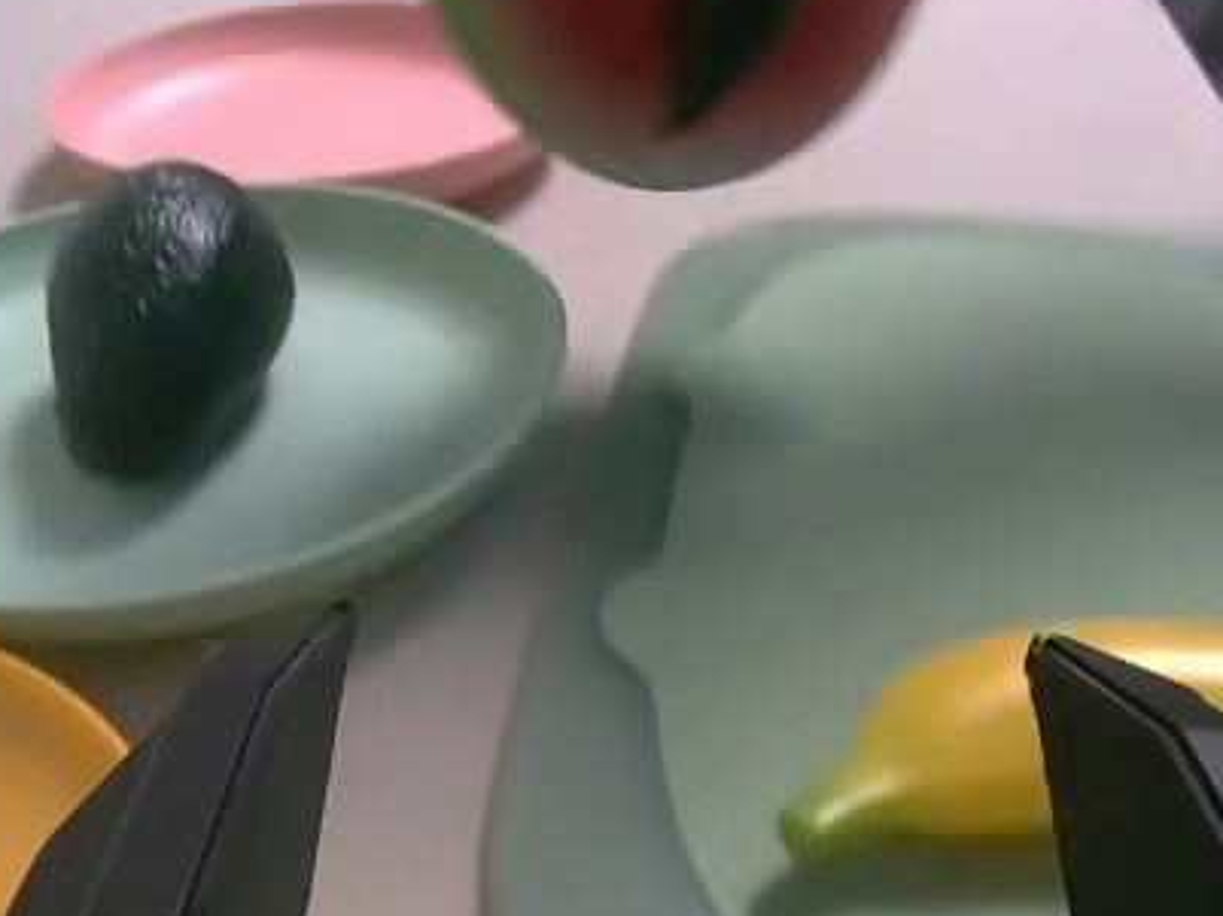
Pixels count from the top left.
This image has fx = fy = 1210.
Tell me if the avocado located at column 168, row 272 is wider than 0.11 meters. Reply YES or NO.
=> NO
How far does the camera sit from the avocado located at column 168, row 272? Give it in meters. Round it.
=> 0.28 meters.
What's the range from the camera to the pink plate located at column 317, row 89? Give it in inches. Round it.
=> The camera is 19 inches from the pink plate located at column 317, row 89.
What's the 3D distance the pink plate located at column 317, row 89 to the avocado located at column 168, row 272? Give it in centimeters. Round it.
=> Looks like 25 centimeters.
